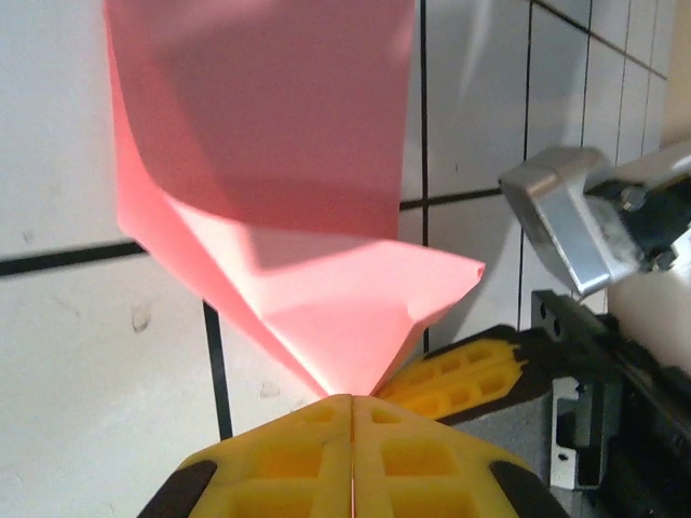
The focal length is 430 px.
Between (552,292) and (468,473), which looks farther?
(552,292)

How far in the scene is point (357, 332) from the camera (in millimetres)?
141

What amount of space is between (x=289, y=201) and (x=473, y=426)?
0.288ft

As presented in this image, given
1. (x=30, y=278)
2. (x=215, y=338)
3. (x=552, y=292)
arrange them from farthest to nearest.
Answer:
(x=552, y=292) > (x=215, y=338) > (x=30, y=278)

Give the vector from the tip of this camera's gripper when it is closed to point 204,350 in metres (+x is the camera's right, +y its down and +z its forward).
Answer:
(-0.039, -0.010, 0.021)

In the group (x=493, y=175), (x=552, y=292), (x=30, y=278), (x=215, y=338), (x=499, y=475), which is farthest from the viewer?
(x=493, y=175)

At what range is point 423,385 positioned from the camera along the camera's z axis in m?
0.16

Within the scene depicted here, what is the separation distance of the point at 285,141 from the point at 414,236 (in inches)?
2.91

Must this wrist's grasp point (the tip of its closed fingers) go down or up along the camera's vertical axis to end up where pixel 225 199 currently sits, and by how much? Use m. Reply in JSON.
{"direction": "up", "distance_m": 0.051}

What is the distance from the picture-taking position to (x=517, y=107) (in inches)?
8.99

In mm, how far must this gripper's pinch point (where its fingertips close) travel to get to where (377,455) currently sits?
28

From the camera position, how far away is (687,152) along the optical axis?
4.22 inches

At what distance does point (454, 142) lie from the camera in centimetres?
18.9

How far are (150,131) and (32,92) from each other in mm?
23

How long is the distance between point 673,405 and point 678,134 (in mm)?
583

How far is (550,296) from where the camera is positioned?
0.18 metres

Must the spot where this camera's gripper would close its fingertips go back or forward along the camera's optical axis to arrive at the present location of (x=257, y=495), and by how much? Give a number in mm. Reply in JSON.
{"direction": "back", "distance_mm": 35}

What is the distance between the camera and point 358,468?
64 mm

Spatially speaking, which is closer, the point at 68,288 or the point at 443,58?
the point at 68,288

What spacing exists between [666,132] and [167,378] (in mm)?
644

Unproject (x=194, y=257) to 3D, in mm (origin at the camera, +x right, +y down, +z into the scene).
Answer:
(-36, -1, 104)

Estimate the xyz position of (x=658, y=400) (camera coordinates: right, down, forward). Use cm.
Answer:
(8.9, 3.9, 11.9)

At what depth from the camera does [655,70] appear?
44.9cm

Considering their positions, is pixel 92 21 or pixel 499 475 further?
pixel 92 21

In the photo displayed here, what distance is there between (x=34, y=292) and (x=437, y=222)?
14.7cm

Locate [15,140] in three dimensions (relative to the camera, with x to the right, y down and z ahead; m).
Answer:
(-0.063, -0.023, 0.081)

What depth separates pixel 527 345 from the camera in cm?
15.3
